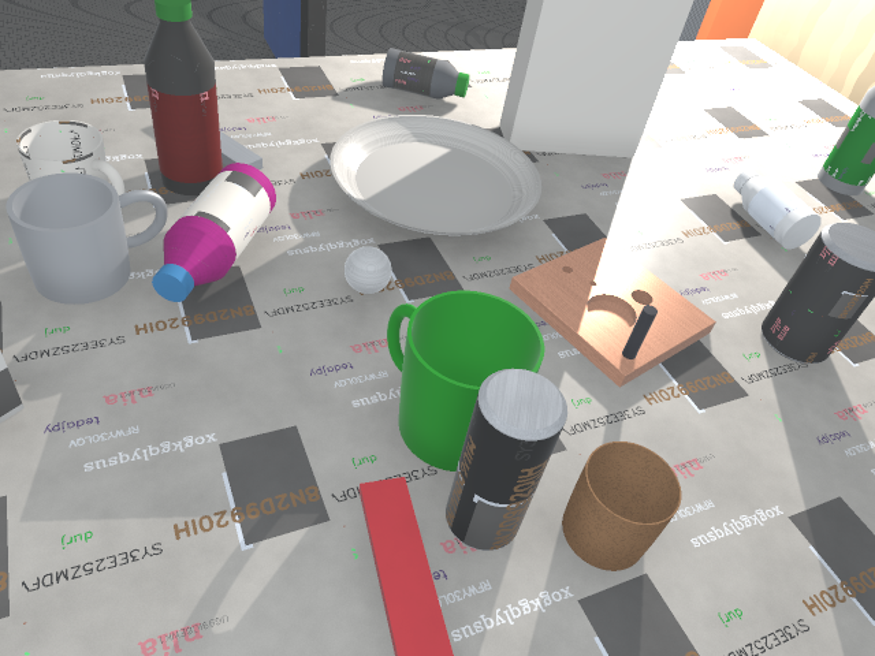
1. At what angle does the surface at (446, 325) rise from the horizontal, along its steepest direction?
around 88°
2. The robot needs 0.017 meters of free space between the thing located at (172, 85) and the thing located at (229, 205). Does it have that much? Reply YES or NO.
YES
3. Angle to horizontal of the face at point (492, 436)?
around 90°
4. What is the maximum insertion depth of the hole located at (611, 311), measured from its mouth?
around 0.008 meters
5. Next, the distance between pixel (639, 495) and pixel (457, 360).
around 0.171 meters
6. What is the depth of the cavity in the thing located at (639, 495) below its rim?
around 0.062 meters
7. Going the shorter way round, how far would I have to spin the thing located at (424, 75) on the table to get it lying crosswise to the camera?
around 12°
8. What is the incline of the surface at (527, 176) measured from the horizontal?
around 41°
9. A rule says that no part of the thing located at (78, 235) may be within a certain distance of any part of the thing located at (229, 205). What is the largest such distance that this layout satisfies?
around 0.013 meters
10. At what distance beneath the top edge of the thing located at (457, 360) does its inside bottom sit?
around 0.095 meters
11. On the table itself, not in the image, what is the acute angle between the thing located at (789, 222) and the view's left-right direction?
around 70°
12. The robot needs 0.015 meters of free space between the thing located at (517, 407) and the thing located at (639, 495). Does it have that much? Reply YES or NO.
YES
